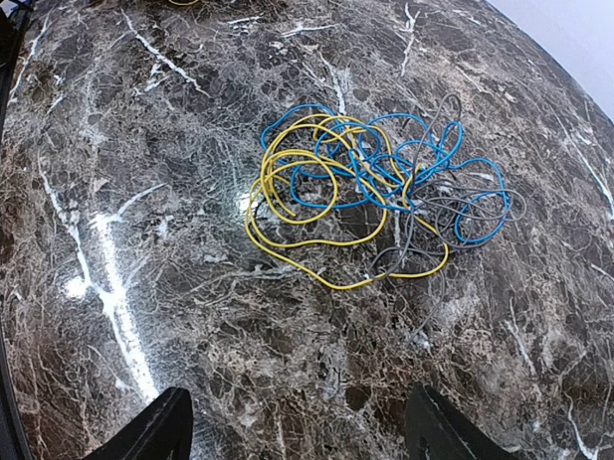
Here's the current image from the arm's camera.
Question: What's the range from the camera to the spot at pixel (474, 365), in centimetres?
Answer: 19.9 cm

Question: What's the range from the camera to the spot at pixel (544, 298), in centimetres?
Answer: 21.8 cm

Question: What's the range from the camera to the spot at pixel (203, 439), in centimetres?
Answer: 17.5 cm

